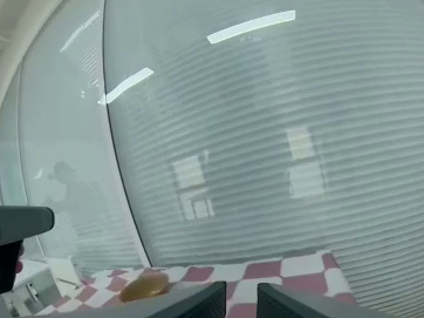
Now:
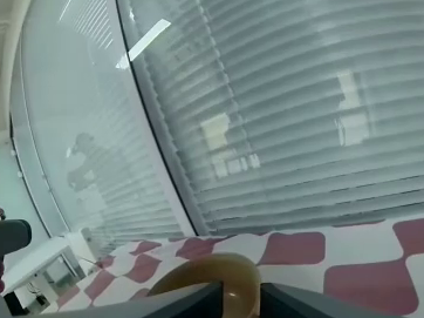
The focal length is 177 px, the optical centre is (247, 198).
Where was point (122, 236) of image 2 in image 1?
[90, 265]
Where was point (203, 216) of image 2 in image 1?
[160, 252]
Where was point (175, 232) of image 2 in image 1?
[136, 265]
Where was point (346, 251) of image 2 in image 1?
[217, 276]
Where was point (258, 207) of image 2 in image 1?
[186, 251]
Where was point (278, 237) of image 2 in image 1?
[192, 268]
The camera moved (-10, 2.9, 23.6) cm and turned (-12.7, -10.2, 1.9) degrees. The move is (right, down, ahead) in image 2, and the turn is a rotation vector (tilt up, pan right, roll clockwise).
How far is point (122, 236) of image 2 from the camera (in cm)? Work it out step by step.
Match in image 1: (90, 265)
Lens distortion: too large to triangulate
Depth: about 51.4 cm
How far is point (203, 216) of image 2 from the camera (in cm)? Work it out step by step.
Match in image 1: (160, 252)
Lens distortion: too large to triangulate
Depth: about 34.7 cm
